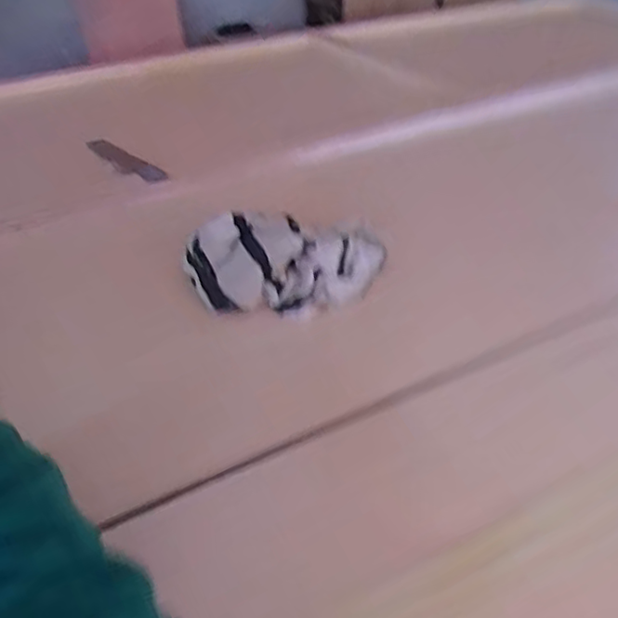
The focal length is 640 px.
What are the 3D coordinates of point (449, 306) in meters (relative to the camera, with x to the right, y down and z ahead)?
(0.125, -0.002, 0.566)

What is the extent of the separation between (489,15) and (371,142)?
0.881m

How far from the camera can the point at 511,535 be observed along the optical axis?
0.382 m

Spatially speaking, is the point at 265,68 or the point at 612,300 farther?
the point at 265,68

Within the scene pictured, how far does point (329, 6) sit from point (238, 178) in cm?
155.0

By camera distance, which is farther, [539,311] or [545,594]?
[539,311]

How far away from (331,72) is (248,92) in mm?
216

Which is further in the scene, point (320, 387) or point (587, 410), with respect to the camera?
point (320, 387)

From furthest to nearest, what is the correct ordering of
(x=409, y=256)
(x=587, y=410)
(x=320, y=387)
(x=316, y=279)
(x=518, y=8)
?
(x=518, y=8), (x=409, y=256), (x=316, y=279), (x=320, y=387), (x=587, y=410)

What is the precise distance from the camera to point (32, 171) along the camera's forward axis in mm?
1113

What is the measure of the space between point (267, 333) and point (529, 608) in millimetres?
306

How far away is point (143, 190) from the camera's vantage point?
79.0cm

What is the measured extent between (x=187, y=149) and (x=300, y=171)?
0.727 meters

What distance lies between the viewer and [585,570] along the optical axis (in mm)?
373

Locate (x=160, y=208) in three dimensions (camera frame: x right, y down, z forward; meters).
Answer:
(-0.182, -0.123, 0.791)

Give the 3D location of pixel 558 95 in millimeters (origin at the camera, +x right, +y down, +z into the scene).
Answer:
(409, -349, 1048)

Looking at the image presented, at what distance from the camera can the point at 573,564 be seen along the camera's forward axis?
0.375 metres

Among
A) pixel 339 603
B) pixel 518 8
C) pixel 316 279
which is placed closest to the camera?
pixel 339 603

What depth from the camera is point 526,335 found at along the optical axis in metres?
0.539

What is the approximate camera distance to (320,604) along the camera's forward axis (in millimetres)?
346

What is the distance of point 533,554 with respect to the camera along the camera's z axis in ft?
1.235

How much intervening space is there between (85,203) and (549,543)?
61.8 cm

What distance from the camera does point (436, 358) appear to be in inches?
20.46
